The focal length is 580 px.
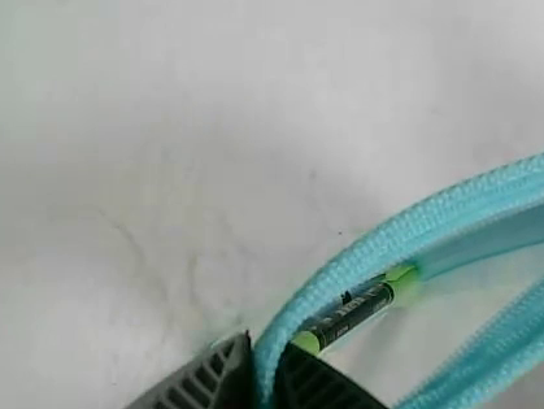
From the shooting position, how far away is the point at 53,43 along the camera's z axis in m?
0.350

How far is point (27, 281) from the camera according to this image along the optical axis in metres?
0.313

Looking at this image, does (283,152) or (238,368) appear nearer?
(238,368)

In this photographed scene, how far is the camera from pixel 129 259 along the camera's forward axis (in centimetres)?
31.6

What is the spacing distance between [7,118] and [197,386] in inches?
10.91

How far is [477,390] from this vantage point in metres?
0.165

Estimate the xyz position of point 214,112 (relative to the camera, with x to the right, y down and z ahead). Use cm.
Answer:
(-3.3, -5.2, 33.8)

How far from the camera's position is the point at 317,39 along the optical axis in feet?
1.148

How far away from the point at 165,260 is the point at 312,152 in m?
0.101

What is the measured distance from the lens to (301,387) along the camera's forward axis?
0.372 feet

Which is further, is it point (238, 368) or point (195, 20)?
point (195, 20)

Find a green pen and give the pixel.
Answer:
(352, 303)

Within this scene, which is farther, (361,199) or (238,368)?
(361,199)

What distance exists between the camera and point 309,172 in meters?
0.328

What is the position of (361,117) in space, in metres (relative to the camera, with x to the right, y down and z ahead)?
(0.051, -0.050, 0.337)

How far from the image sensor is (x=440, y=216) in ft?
0.450

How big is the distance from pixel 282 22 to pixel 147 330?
0.193 m

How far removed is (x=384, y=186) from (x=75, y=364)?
18.9 centimetres
